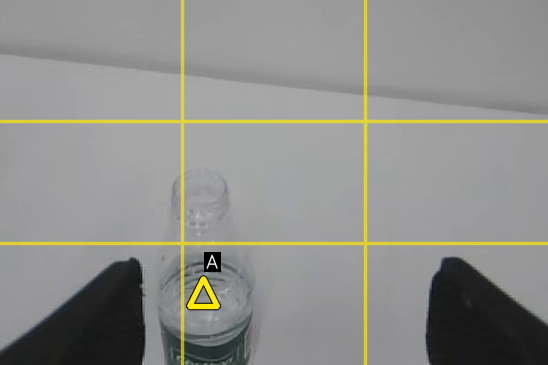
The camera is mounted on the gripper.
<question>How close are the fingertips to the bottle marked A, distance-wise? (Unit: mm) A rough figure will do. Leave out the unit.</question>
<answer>203</answer>
